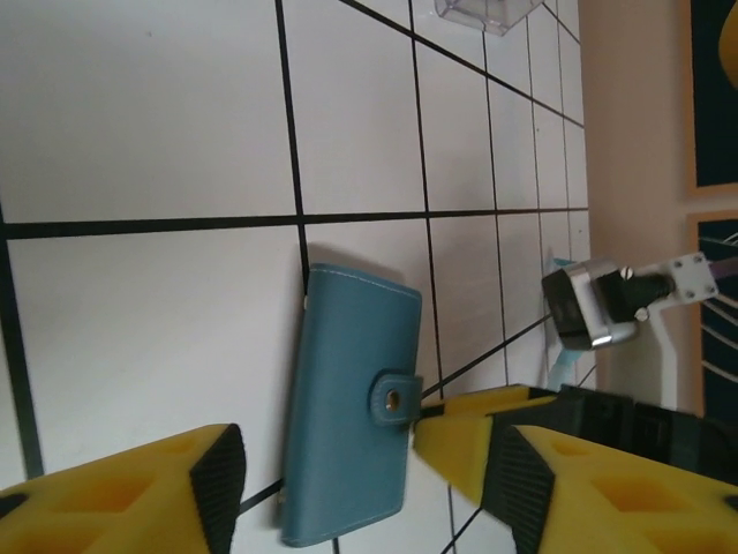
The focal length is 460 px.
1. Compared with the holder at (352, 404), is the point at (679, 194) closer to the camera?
no
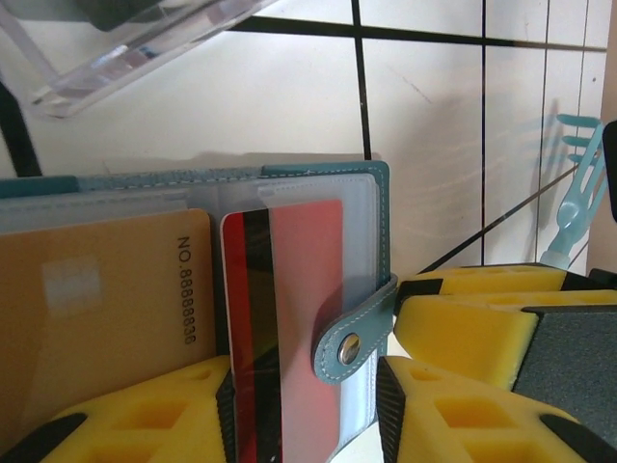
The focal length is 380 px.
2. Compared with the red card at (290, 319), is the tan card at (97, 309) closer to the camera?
yes
